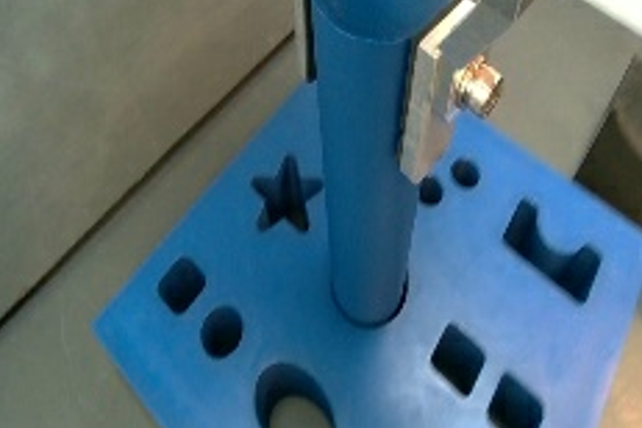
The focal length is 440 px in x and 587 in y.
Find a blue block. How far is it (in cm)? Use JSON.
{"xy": [479, 404], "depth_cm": 21.5}
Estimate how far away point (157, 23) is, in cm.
33.5
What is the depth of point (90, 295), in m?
0.296
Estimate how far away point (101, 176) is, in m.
0.315
